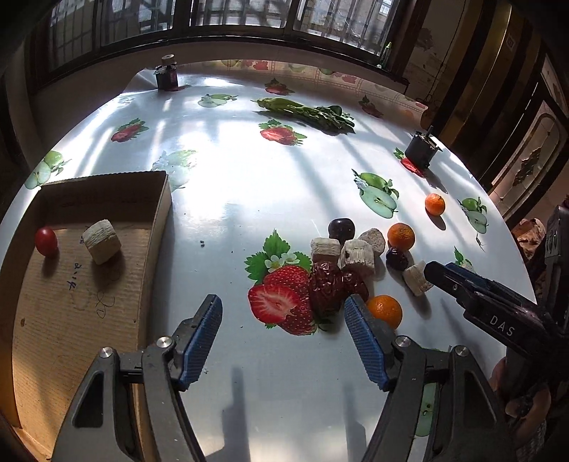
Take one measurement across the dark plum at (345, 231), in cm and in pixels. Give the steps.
Physical size ≈ 2.7 cm
Opposite edges: (328, 233), (355, 230)
Apparent size = √((355 − 328)² + (233 − 230)²) = 27 px
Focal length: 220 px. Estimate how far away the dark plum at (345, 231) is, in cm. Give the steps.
Distance = focal length × physical size ÷ apparent size = 220 × 2.7 ÷ 27 = 22.0 cm
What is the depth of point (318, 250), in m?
0.181
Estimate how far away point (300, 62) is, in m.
0.882
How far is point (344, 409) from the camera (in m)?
0.124
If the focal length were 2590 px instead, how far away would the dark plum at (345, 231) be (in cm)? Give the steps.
Distance = focal length × physical size ÷ apparent size = 2590 × 2.7 ÷ 27 = 259.0 cm
